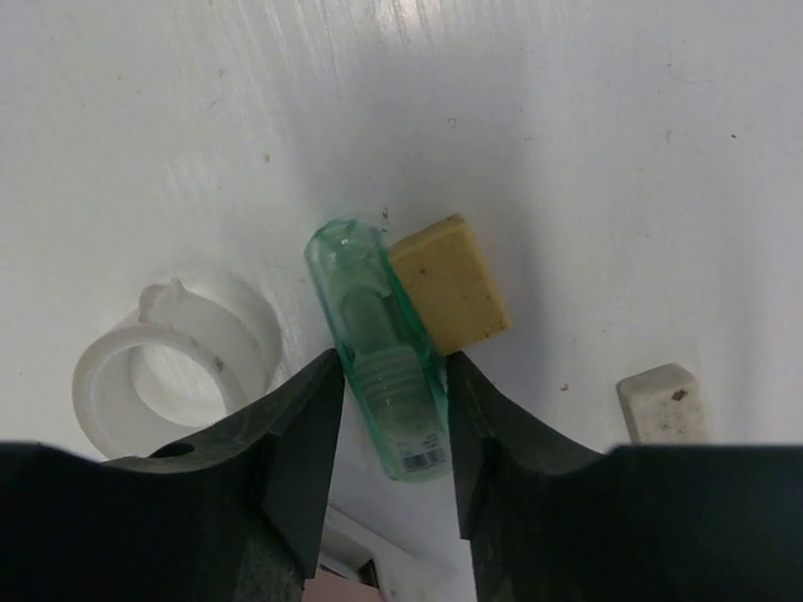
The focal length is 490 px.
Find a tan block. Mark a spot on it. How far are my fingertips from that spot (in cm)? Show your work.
Where the fingertips would meet: pixel (393, 360), depth ≈ 14.9 cm
Tan block: pixel (442, 270), depth ≈ 12.6 cm
Forward = object depth − fingertip depth = 12.6 − 14.9 = -2.3 cm
Right of the fingertips ≈ 1.3 cm
Down from the fingertips ≈ -2.6 cm
Distance = √(forward² + right² + down²) = √((-2.3)² + 1.3² + (-2.6)²) = 3.7 cm
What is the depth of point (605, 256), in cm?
13.6
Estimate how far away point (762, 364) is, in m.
0.151
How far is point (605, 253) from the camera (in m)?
0.136
